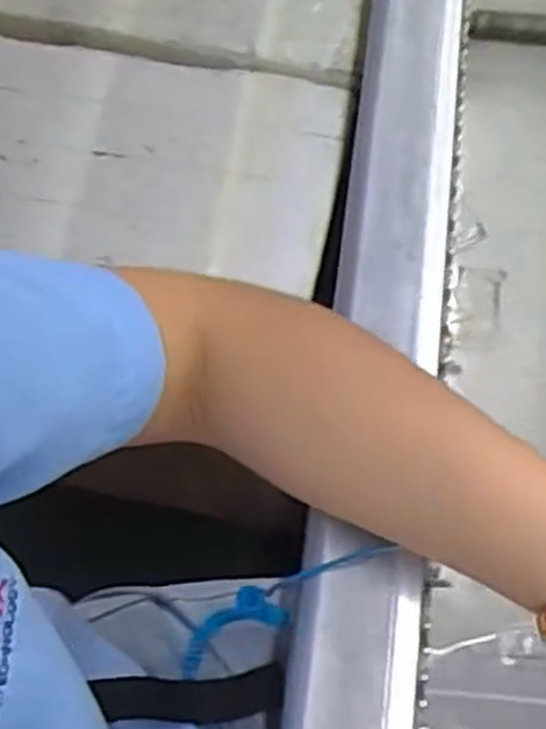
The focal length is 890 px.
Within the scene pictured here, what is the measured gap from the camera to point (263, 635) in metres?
0.54

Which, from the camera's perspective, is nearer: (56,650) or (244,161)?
(56,650)

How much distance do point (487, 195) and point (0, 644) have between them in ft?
1.32

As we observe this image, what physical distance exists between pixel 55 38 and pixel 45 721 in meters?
0.67

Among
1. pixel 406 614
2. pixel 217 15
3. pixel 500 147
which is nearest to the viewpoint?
pixel 406 614

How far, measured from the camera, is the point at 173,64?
0.79 meters

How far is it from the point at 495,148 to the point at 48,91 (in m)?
0.41

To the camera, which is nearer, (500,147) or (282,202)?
(500,147)

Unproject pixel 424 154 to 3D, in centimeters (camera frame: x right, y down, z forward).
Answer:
(7.4, -10.2, 42.8)

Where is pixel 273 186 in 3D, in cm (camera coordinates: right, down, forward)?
(0.1, -14.8, 73.6)

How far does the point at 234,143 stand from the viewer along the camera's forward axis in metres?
0.75

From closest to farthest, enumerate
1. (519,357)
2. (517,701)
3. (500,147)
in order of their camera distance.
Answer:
(517,701)
(519,357)
(500,147)

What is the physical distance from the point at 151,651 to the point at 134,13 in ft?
1.80

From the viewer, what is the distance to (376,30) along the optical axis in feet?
1.65

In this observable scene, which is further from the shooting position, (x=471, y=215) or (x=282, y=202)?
(x=282, y=202)

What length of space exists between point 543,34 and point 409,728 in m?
0.45

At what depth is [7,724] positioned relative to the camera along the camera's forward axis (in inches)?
11.12

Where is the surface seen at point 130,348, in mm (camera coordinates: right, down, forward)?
(-49, -6, 310)

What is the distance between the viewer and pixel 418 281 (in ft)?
1.35

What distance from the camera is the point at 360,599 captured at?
1.155 ft

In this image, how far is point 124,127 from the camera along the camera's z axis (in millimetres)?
757

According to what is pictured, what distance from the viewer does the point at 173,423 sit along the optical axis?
1.194ft
